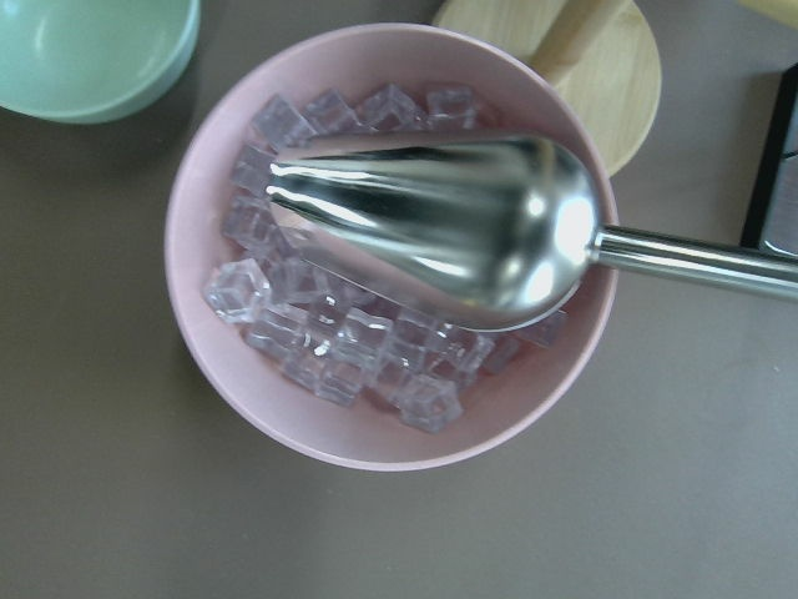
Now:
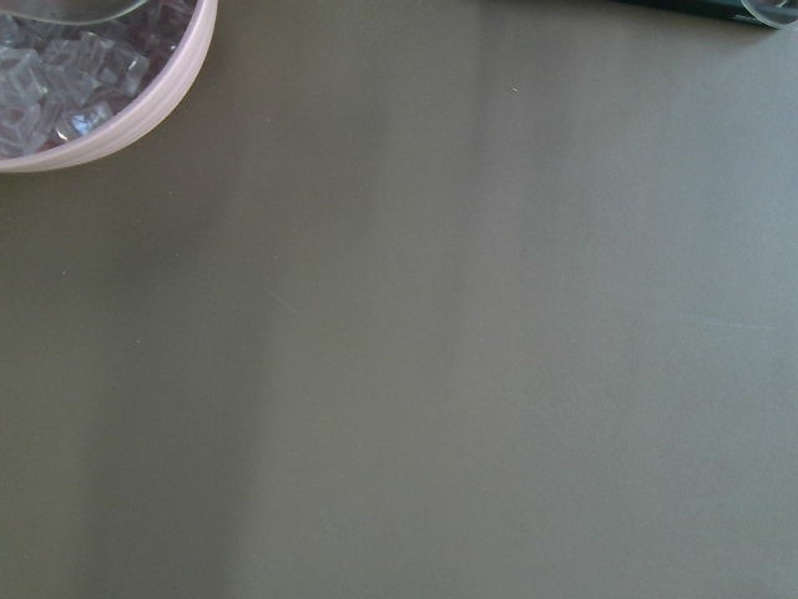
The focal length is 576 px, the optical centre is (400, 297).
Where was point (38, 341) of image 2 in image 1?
[337, 574]
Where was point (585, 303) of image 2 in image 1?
out of view
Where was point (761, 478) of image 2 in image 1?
out of view
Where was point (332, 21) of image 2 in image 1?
[649, 296]
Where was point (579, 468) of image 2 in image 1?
out of view
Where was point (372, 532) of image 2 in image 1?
out of view
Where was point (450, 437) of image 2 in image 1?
out of view
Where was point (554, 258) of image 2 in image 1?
out of view
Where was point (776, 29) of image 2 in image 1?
out of view
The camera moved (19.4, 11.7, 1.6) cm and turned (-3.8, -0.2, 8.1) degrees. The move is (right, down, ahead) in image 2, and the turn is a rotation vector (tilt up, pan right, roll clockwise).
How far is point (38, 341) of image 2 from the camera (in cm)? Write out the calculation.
In image 1: (337, 574)
Lens distortion: small
Corrected for the turn = (337, 574) rotated by (3.8, 0.2, -8.1) degrees = (377, 534)
Parallax in x = 377 - 38 = 339 px
Pixels from centre = 377 - 400 = -23 px
Depth = (focal length * move right - pixels from centre * move ahead) / parallax = (576 * 19.4 - (-23) * 1.6) / 339 = (11174.4 - (-36.8)) / 339 = 11211.2 / 339 = 33.1 cm
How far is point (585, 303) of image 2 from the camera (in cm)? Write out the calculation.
In image 1: out of view, so can't triangulate
Depth by eye: about 35.0 cm
